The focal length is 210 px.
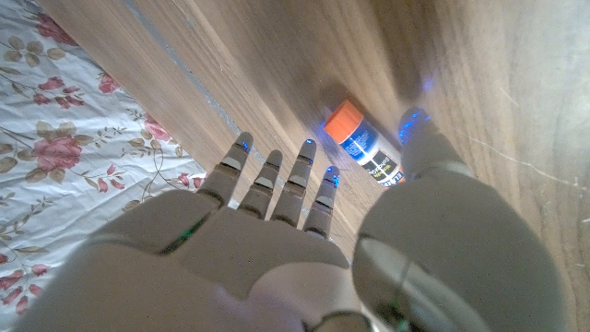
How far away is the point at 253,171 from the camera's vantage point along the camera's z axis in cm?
34.4

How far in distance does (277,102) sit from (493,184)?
180 mm

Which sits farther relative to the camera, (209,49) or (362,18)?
(209,49)

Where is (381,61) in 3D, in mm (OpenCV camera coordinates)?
(50, -63, 126)

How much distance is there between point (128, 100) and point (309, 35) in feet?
1.445

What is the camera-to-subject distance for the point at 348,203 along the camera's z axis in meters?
0.260

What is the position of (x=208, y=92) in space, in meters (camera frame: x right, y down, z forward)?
(-0.109, -0.090, 0.250)

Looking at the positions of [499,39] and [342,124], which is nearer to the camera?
[499,39]

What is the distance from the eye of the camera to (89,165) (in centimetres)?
37.1

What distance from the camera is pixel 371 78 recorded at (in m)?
0.136

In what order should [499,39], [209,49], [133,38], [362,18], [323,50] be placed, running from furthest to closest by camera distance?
[133,38]
[209,49]
[323,50]
[362,18]
[499,39]

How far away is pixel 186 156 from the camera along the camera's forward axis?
47.5 centimetres

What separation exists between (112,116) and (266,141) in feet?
1.149

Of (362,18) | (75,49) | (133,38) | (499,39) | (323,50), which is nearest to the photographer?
(499,39)

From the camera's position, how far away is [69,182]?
355mm

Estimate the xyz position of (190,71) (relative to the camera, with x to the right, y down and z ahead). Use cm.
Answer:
(-12.5, -10.8, 23.8)

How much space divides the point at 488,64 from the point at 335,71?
8.2 cm

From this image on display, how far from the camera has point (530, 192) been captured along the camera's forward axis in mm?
134

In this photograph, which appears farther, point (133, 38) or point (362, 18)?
point (133, 38)

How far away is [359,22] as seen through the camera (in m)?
0.118

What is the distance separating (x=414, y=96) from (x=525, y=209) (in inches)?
4.35

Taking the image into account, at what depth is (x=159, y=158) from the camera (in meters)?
0.441

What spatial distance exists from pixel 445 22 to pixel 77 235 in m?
0.545
